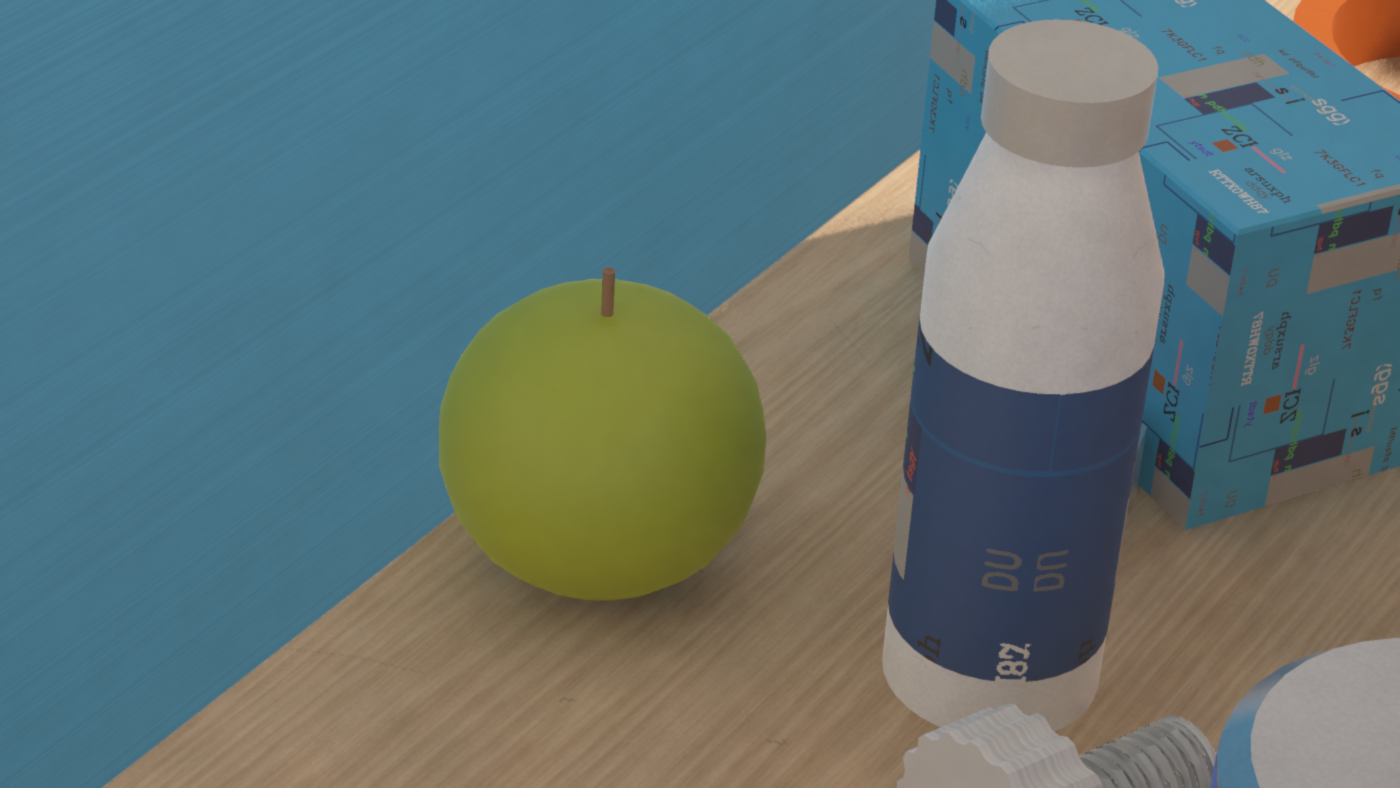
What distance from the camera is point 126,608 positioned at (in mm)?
1148

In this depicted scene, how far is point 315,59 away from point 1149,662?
0.574 m

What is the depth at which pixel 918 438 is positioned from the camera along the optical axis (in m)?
0.582

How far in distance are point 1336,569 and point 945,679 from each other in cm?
10.5

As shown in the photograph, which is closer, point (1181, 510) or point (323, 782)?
point (323, 782)

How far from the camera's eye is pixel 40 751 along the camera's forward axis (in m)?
1.135

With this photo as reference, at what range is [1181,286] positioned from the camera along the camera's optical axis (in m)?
0.643

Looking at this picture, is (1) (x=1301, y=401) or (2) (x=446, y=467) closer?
(2) (x=446, y=467)

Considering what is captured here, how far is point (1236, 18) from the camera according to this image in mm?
695

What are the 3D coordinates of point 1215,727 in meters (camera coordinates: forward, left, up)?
(0.613, -0.103, -0.066)

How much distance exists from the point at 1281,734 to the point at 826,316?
1.022ft

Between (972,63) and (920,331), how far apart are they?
0.141 meters

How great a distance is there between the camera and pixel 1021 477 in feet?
1.867

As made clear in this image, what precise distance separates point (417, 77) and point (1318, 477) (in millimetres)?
580

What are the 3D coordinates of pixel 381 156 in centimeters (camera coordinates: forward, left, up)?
(118.2, 12.2, 9.1)

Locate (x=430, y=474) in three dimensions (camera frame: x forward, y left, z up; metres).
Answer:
(1.301, 0.114, -0.034)

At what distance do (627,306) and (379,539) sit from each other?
0.686m

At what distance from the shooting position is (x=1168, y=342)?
2.140ft

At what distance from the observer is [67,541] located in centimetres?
110.2

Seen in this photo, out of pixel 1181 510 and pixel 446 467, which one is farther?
pixel 1181 510

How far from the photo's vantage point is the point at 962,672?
1.962 ft
